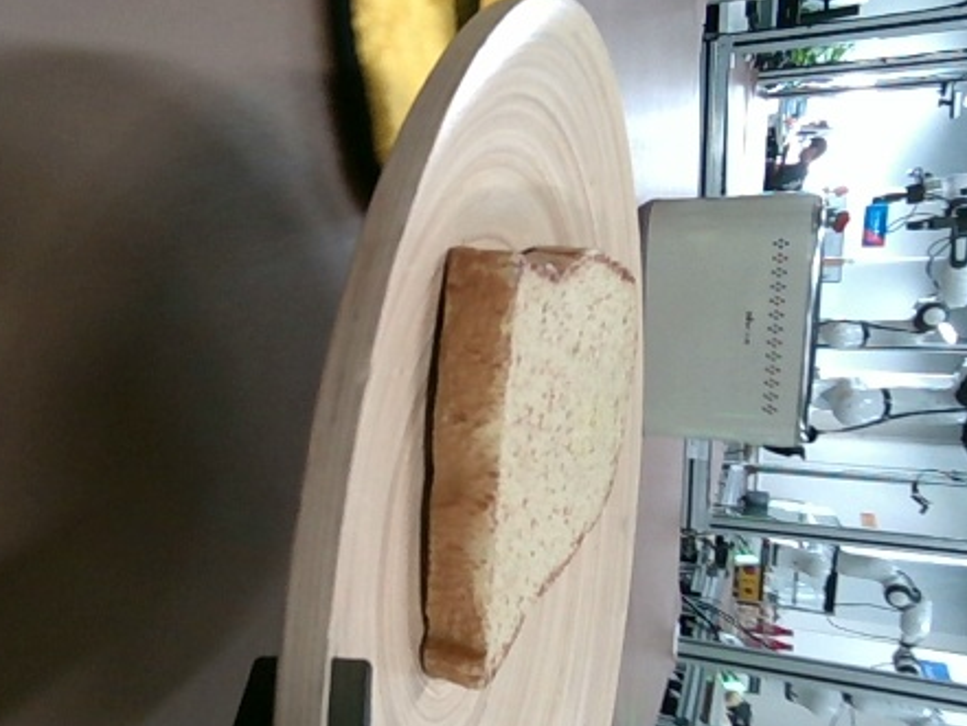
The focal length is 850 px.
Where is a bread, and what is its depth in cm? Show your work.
Pixel: (533, 457)
Edge pixels: (502, 664), (548, 248)
Size in pixels = sqrt((548 - 502)^2 + (664 - 248)^2) = 419 px
Actual size: about 11.2 cm
Distance = focal length * actual size / size in pixels = 850 * 11.2 / 419 = 22.7 cm
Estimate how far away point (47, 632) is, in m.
0.20
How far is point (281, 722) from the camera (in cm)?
12.0
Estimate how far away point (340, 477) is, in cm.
11.9
